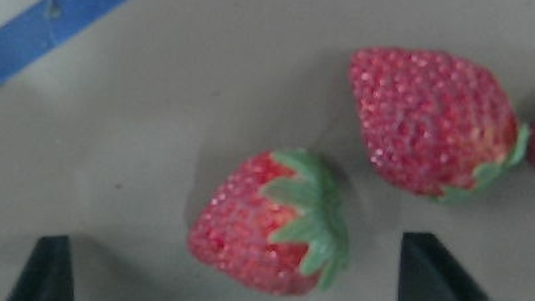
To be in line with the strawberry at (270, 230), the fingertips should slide 5mm to the right.
